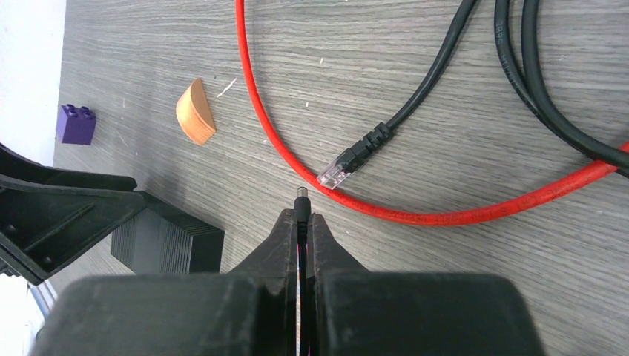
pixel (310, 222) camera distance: 5.0 inches
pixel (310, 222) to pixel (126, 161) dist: 12.3 inches
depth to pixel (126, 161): 14.1 inches
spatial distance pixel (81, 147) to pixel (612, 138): 21.6 inches
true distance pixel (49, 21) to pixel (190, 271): 22.2 inches
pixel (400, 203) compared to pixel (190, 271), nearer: pixel (400, 203)
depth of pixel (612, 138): 4.5 inches
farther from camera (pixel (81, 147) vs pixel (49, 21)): pixel (49, 21)
